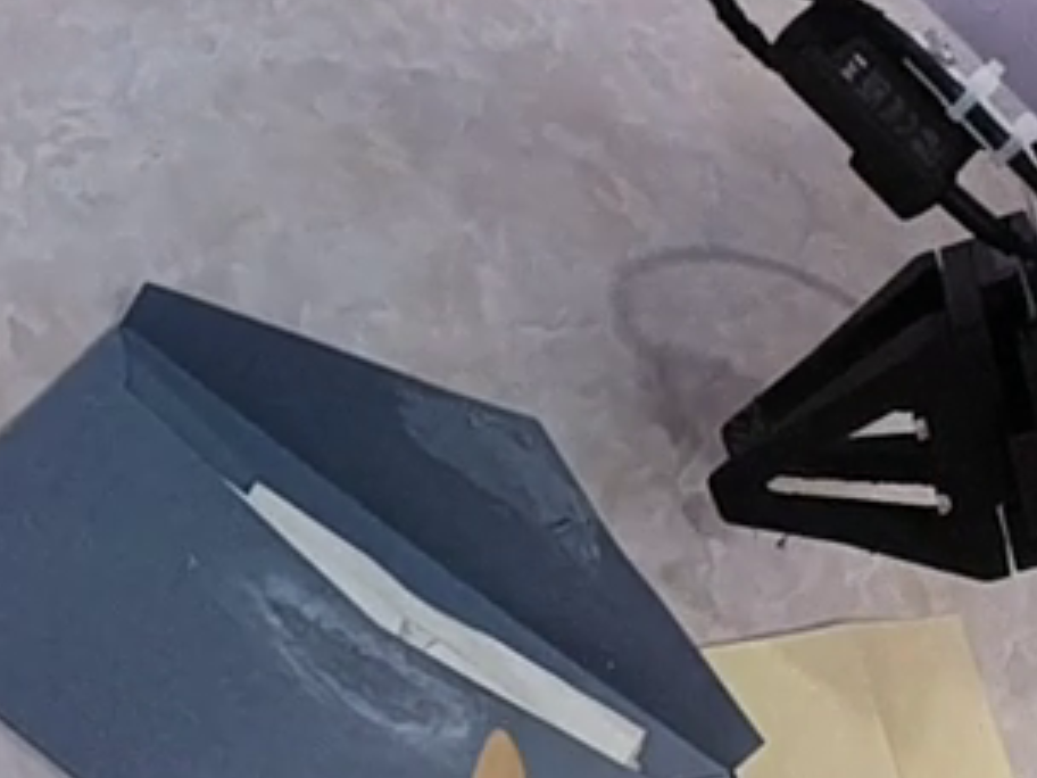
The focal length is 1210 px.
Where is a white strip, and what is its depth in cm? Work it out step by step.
Position in the image: (441, 629)
Edges: (256, 514), (635, 758)
Apparent size = √((635 − 256)² + (758 − 514)²) = 451 px
Physical size ≈ 12.6 cm
Depth = focal length × physical size ÷ apparent size = 1210 × 12.6 ÷ 451 = 33.8 cm
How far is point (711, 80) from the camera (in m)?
0.506
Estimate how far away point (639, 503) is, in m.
0.371
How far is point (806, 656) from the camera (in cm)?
35.9
